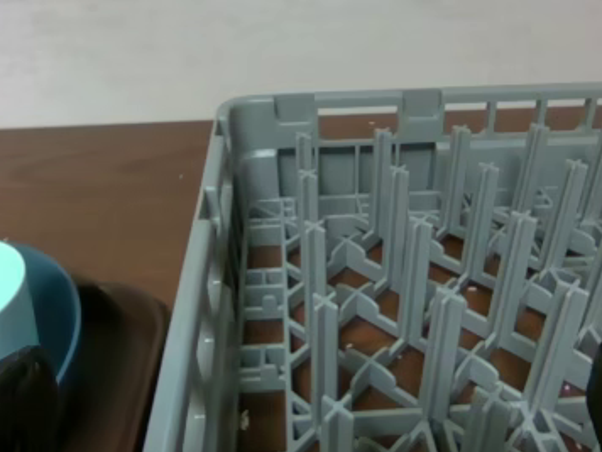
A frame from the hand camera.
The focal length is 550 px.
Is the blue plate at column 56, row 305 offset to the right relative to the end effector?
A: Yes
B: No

B

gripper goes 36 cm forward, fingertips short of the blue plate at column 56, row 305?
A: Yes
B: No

B

